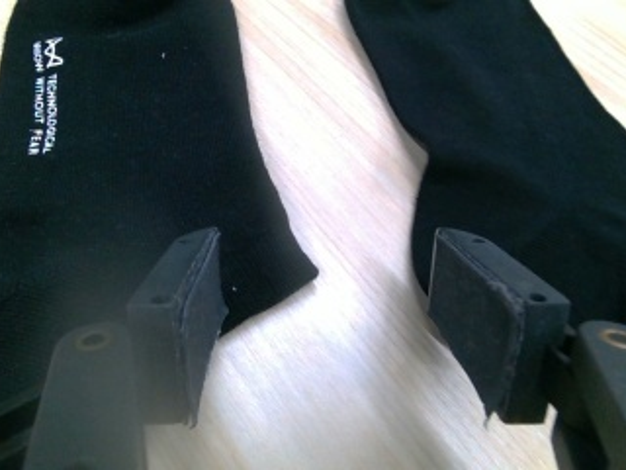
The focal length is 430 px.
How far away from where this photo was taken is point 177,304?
6.4cm

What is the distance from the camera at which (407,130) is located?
14.6cm

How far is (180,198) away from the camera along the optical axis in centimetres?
10.5

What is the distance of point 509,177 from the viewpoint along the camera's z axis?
0.137 metres

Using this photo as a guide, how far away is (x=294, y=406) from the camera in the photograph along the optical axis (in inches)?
4.06

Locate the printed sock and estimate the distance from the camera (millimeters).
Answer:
(98,177), 104 millimeters

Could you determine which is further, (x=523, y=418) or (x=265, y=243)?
(x=265, y=243)

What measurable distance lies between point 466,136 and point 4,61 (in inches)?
6.35

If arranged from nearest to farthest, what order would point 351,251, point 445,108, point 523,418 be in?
point 523,418 < point 351,251 < point 445,108

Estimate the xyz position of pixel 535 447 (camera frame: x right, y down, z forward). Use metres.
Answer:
(0.053, 0.051, 0.105)

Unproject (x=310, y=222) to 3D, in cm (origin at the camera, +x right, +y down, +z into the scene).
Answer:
(-0.1, -0.4, 12.8)

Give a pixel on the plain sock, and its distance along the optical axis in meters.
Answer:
(523, 138), 0.148 meters

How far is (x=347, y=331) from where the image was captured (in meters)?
0.113

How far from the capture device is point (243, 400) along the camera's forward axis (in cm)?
10.2

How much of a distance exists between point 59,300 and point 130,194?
3.0 centimetres

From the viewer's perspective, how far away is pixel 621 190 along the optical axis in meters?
0.142

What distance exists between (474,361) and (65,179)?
10.2 cm

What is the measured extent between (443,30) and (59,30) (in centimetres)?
14.6

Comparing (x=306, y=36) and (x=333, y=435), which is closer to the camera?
(x=333, y=435)
